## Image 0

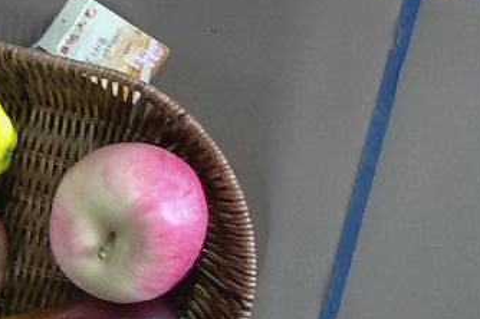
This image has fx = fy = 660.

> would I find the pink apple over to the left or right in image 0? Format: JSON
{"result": "left"}
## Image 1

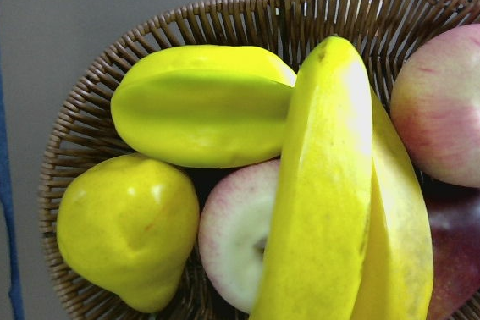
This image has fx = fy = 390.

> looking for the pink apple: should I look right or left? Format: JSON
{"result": "right"}
